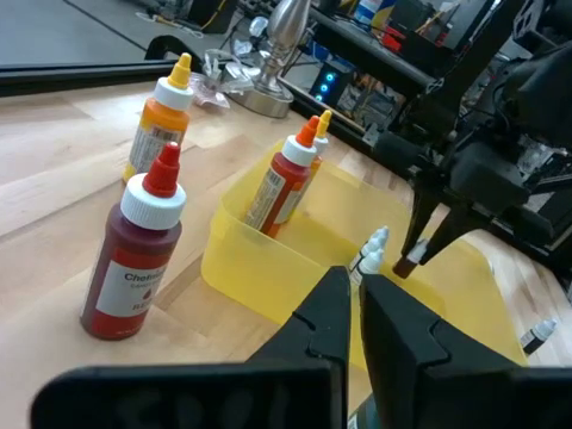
Is the dark red bottle at pixel (140, 243) less wide than 5.5 centimeters?
Answer:
Yes.
Along the camera's axes, how far is it from the red-orange bottle at pixel (286, 178) to the dark red bottle at pixel (140, 243) in each of left/right, up/down and forward/back? Answer in centimeters. Round it.
Answer:
6 to the left, 5 down, 15 back
Thinking about the dark red bottle at pixel (140, 243), would the orange bottle at pixel (163, 118) need to go farther away from the camera or closer to the camera to end up in the same spot?
Answer:
closer
In the wrist camera image, does the orange bottle at pixel (163, 118) need to be moved right or left to be at the red-orange bottle at pixel (286, 178)?
Answer:
right
